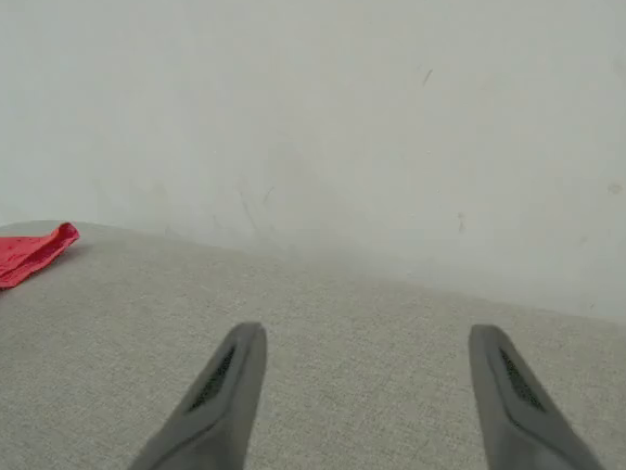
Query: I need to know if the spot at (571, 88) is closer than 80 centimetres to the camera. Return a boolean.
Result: true
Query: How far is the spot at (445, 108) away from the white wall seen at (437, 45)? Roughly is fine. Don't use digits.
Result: five centimetres
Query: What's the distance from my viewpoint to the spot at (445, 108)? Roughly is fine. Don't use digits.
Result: forty-three centimetres
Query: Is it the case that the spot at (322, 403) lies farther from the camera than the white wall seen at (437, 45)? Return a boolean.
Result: false
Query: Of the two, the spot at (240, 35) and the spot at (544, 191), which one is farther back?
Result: the spot at (240, 35)
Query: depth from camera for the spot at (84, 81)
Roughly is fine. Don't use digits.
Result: seventy centimetres
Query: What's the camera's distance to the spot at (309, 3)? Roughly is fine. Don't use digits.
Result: forty-six centimetres
